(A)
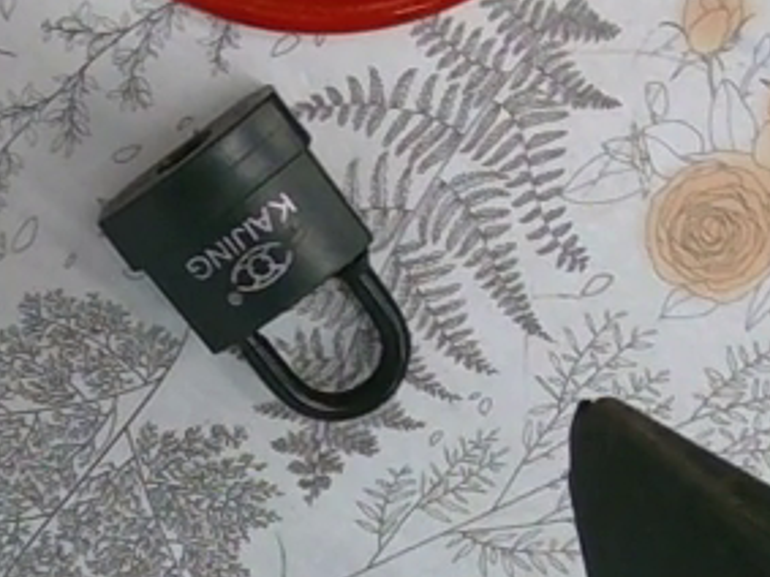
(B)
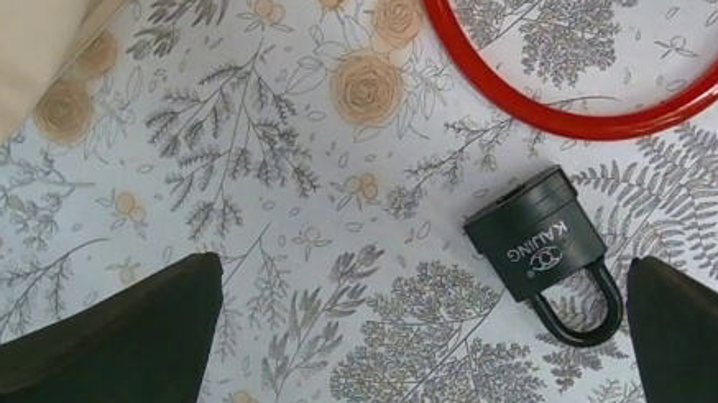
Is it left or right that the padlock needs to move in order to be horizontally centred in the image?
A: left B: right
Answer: A
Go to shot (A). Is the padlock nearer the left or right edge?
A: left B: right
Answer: A
